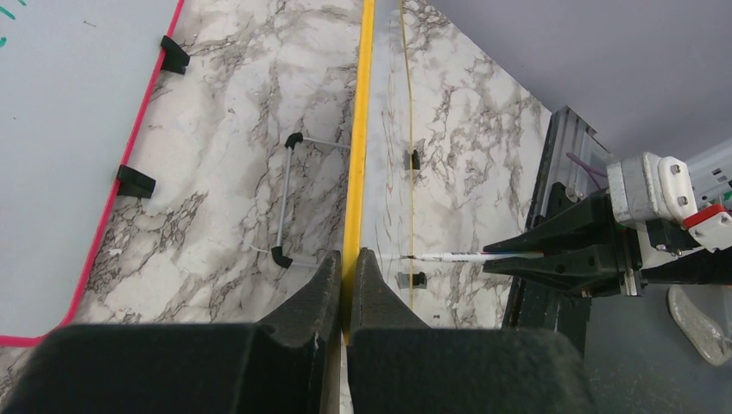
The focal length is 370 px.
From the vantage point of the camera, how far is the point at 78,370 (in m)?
0.031

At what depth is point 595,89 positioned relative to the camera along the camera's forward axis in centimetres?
70.5

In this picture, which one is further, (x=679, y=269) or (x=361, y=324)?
(x=679, y=269)

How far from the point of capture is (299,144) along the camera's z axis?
1.427 feet

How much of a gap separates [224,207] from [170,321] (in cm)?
11.4

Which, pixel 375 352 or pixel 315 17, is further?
pixel 315 17

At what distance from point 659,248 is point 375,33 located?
20.3 centimetres

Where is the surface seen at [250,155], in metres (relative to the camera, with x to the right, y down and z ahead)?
(-0.128, -0.060, 0.400)

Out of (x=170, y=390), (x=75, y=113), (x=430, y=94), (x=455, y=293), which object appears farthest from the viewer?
(x=430, y=94)

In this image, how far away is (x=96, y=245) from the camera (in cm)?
28.4

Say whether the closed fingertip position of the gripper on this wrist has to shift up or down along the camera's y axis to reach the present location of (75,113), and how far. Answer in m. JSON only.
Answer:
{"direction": "up", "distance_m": 0.091}

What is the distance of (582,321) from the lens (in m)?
0.543

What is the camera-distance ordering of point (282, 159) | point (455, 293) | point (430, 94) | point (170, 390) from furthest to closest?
point (430, 94) > point (455, 293) > point (282, 159) > point (170, 390)

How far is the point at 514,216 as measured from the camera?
0.568 meters

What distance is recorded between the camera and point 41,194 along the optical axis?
0.248 m

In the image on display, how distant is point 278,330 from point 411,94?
533 mm

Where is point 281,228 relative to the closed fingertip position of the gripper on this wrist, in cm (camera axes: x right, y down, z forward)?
(-8.3, -0.1, 23.6)

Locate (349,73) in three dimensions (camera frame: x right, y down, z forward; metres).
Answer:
(-0.028, -0.190, 0.515)

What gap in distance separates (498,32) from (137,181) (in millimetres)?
664

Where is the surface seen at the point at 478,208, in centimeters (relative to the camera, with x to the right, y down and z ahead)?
(15.6, -0.4, 53.7)

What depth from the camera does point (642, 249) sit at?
255 mm

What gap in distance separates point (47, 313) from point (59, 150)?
11.3 cm

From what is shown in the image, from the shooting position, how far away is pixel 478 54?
689 millimetres

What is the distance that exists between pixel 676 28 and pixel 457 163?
42.1 cm

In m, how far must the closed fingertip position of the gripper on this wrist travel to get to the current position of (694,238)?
0.195

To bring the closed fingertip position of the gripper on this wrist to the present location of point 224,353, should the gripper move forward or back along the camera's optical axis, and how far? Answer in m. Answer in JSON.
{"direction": "back", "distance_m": 0.117}

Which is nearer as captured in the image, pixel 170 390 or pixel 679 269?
pixel 170 390
